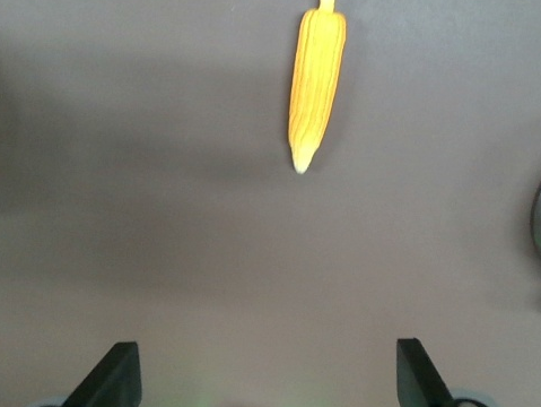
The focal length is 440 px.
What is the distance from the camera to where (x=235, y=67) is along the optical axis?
497 mm

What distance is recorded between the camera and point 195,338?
2.095ft

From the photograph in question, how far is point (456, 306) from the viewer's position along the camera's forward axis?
22.99 inches

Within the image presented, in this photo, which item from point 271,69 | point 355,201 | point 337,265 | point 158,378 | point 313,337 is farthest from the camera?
point 158,378

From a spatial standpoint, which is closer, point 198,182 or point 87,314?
point 198,182

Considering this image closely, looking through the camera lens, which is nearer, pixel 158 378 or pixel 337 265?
pixel 337 265

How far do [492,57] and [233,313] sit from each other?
18.14 inches

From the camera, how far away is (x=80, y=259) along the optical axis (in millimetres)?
607

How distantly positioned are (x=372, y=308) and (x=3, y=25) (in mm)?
566

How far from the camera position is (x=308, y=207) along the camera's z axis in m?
0.550

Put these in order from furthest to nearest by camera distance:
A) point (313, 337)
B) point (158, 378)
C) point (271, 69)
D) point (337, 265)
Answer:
1. point (158, 378)
2. point (313, 337)
3. point (337, 265)
4. point (271, 69)

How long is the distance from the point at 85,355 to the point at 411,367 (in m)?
0.648

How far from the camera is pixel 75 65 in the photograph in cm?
51.1

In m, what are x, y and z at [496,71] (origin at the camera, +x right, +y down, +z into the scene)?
(0.254, -0.148, 0.469)

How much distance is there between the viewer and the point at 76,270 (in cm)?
61.4

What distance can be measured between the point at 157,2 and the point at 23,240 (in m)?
0.360

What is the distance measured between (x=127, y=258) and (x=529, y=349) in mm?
572

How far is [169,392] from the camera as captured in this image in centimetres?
68.1

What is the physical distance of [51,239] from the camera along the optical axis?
599 millimetres

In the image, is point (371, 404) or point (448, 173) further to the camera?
point (371, 404)

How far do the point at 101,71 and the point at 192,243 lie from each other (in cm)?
23.6

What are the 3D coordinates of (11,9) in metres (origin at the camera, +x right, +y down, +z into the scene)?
(-0.288, -0.217, 0.495)

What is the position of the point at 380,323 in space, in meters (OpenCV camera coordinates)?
(0.152, 0.167, 0.604)
